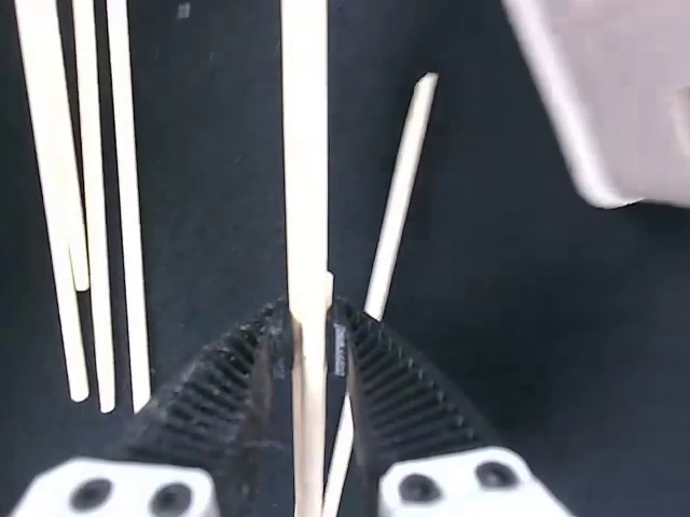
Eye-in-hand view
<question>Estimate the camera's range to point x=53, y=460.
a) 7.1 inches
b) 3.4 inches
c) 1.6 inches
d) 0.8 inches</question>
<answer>a</answer>
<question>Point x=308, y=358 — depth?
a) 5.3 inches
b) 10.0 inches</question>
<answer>a</answer>
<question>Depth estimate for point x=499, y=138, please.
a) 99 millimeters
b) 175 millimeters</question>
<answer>b</answer>
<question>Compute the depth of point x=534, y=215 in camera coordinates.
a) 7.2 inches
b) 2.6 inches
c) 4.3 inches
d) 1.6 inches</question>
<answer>a</answer>
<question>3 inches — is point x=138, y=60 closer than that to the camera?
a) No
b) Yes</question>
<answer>a</answer>
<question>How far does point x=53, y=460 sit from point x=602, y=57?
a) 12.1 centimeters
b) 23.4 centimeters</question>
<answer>b</answer>
